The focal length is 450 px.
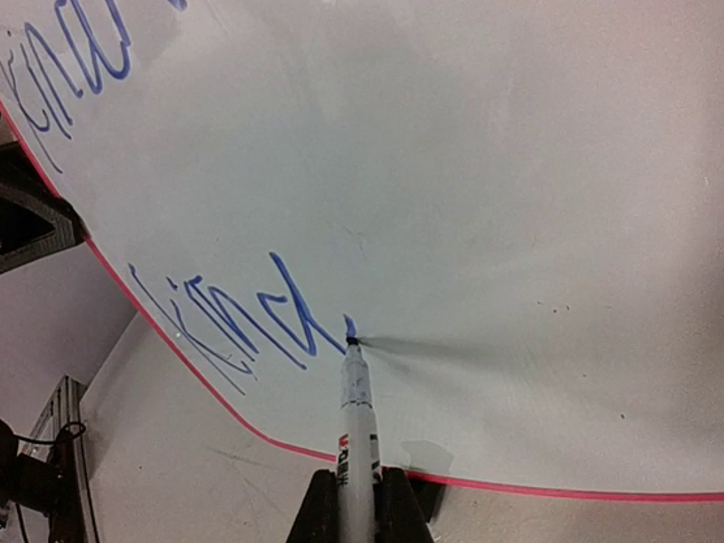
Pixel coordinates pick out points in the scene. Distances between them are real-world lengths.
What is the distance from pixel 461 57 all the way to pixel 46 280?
2.058 feet

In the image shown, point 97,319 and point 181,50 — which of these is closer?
point 181,50

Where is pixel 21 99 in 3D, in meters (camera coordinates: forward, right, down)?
(0.151, -0.153, -0.076)

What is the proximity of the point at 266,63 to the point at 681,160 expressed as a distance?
0.09 metres

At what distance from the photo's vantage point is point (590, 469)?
0.13m

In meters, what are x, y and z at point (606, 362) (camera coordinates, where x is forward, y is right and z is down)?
(0.104, 0.063, 0.024)

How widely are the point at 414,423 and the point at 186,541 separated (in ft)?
0.80

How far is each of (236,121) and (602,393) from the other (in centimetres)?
12.3

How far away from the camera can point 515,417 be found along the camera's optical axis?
135mm

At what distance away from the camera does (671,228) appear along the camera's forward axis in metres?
0.08

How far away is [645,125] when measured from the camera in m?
0.07

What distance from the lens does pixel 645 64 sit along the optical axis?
0.06m

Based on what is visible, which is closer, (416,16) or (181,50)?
(416,16)

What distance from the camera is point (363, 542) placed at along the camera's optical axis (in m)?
0.07

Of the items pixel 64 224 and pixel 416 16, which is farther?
pixel 64 224

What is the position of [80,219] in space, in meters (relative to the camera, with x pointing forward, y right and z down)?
(0.193, -0.141, -0.025)

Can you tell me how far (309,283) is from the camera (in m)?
0.14

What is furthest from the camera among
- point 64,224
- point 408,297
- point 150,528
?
point 150,528

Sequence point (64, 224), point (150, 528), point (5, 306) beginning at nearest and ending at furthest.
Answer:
point (64, 224), point (150, 528), point (5, 306)

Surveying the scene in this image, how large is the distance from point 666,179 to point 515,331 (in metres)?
0.06

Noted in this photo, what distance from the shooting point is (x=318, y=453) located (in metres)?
0.25

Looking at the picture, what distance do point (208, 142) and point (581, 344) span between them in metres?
0.11

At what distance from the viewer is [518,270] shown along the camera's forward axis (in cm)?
10.0
